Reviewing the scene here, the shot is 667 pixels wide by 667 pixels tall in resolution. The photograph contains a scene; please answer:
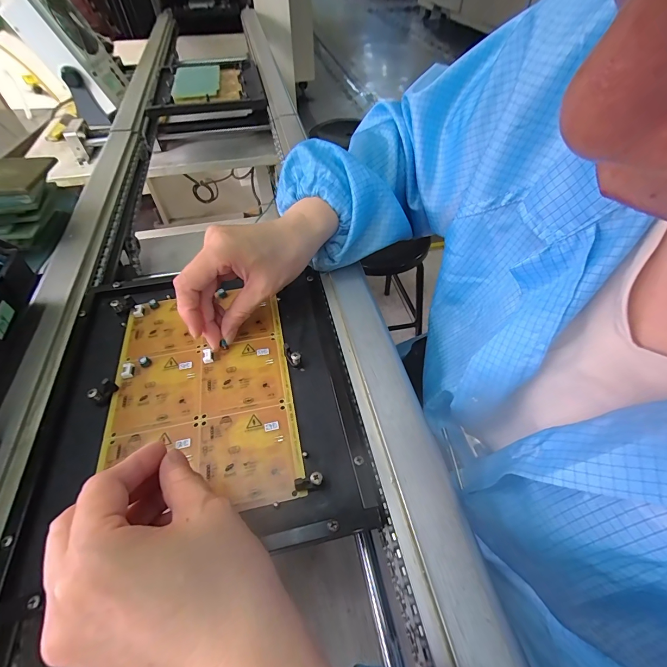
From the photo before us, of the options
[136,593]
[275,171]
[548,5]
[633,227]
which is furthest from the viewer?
[275,171]

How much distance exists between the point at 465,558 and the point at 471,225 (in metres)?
0.233

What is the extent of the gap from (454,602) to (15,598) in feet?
0.821

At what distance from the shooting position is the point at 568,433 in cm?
18.2

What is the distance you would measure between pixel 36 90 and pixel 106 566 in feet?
6.136

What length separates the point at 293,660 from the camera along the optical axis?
12.0cm

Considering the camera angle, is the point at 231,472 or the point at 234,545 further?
the point at 231,472

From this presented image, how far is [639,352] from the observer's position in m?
0.179

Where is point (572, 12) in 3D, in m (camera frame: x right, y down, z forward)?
(0.138, -0.185, 0.194)

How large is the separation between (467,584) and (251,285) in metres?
0.250

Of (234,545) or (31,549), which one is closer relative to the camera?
(234,545)

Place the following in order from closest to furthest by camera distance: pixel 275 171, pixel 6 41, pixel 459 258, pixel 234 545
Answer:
1. pixel 234 545
2. pixel 459 258
3. pixel 275 171
4. pixel 6 41

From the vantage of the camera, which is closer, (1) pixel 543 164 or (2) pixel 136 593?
(2) pixel 136 593

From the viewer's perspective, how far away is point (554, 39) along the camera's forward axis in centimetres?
19.9

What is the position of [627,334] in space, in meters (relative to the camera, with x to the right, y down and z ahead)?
(0.161, 0.000, 0.185)

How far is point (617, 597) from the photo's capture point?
0.180m

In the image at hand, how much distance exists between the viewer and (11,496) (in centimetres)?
22.8

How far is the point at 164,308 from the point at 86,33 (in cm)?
92.7

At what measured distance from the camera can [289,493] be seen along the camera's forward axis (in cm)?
23.0

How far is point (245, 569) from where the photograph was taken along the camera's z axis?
0.438 feet

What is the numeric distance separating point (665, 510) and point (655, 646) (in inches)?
4.16

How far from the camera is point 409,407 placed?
25.8cm

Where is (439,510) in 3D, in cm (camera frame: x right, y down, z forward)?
(6.8, 11.3, 21.5)
